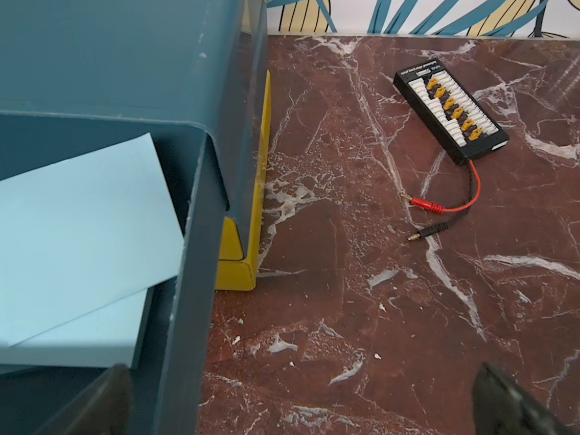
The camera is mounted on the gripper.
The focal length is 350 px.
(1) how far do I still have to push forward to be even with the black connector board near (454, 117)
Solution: Looks like 35.2 centimetres.
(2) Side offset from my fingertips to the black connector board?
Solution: 18.5 centimetres to the right, roughly.
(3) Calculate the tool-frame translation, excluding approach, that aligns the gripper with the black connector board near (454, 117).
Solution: It's 18.5 centimetres to the right and 3.3 centimetres down in the gripper's frame.
